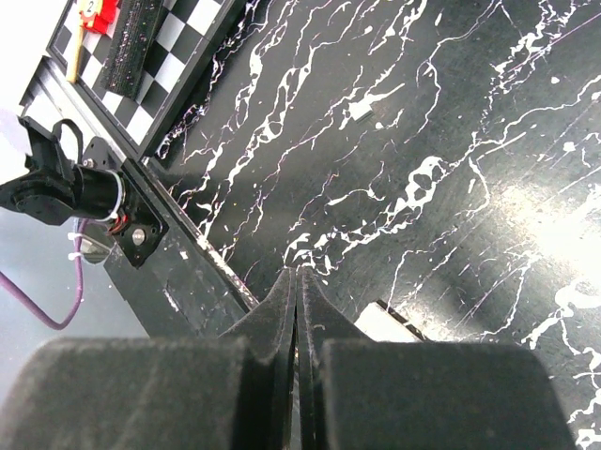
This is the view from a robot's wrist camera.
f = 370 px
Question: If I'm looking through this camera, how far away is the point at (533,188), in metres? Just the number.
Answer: 0.254

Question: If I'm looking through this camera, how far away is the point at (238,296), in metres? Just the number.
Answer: 0.370

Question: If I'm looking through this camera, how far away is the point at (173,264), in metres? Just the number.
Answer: 0.417

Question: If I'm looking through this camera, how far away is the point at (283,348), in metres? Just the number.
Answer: 0.071

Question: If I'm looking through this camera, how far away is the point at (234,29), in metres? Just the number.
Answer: 0.402

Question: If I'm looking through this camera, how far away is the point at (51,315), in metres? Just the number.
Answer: 0.526

